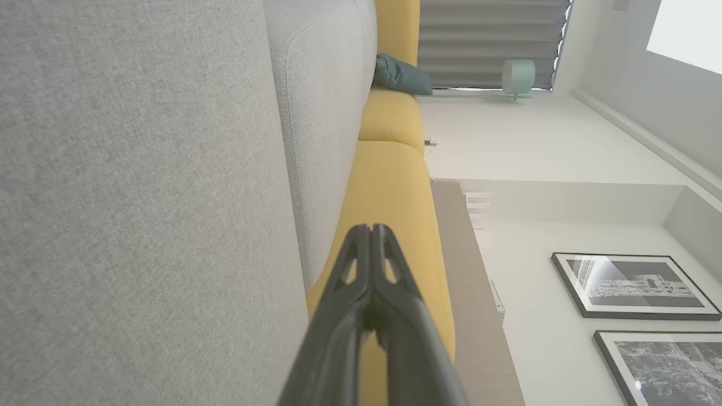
I need the actual distance from point (393, 44) to point (677, 57), not the on-screen one. Answer in m.
1.92 metres
Point (611, 42) nearer to the lens than point (277, 75)? Write 1 for yes and 0 for no.
0
i need the depth for point (537, 127)
Answer in m.
2.82 metres
Point (340, 188) nearer to the lens than point (630, 141)? Write 1 for yes and 0 for no.
1
Point (677, 57) is how far from the camera, in m?
2.37 metres
